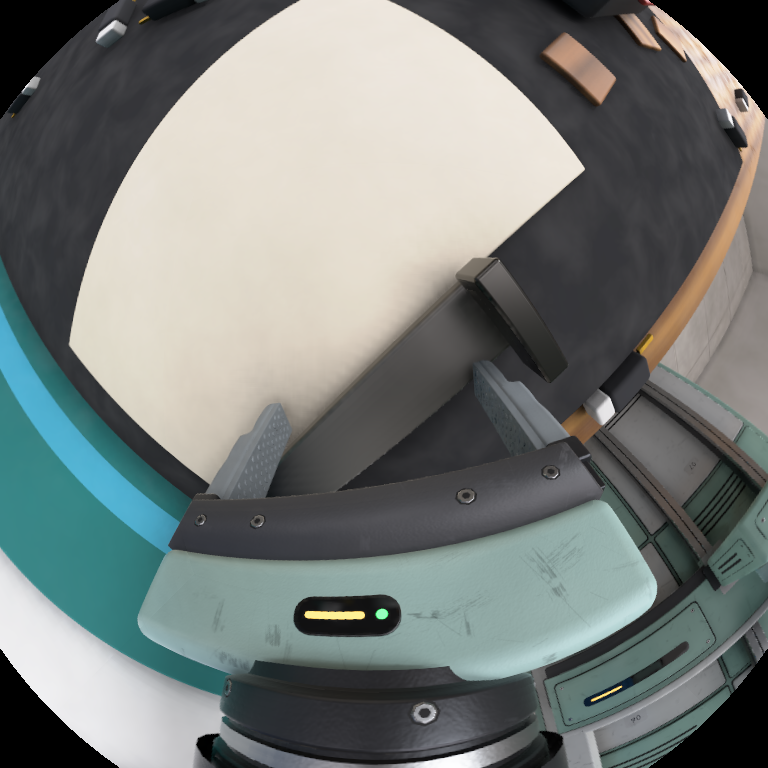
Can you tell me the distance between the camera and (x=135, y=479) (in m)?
0.174

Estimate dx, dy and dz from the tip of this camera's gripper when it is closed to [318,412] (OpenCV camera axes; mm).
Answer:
(-36, 9, 15)

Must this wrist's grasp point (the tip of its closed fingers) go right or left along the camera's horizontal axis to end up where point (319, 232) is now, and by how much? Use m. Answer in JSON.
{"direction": "left", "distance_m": 0.028}

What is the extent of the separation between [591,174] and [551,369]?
0.471 feet

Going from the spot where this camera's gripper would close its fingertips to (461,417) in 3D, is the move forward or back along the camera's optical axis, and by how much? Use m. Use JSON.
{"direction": "forward", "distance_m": 0.028}

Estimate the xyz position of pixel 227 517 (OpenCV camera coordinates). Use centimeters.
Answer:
(-4.2, 3.6, 6.2)

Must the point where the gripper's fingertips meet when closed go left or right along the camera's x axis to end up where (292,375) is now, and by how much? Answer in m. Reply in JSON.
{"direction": "left", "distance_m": 0.049}

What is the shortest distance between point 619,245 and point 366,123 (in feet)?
0.587

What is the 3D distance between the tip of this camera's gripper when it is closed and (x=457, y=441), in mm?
73

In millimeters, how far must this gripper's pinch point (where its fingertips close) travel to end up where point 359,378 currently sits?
14

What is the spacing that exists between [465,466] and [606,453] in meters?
0.429

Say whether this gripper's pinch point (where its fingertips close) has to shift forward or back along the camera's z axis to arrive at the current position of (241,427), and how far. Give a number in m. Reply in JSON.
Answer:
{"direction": "forward", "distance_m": 0.019}

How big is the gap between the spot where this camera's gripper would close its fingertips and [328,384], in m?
0.030

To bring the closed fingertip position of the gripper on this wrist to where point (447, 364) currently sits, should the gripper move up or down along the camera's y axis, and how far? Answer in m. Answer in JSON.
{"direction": "up", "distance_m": 0.018}

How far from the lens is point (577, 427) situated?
20.6cm

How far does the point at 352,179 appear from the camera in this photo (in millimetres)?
113

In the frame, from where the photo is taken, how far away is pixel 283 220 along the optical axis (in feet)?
0.395

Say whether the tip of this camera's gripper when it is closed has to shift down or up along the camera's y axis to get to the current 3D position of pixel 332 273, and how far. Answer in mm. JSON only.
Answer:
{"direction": "up", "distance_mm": 64}

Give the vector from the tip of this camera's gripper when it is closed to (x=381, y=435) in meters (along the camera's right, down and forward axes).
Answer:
(0.002, 0.022, 0.010)

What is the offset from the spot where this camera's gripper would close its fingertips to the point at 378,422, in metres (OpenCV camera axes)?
(0.001, 0.014, 0.006)
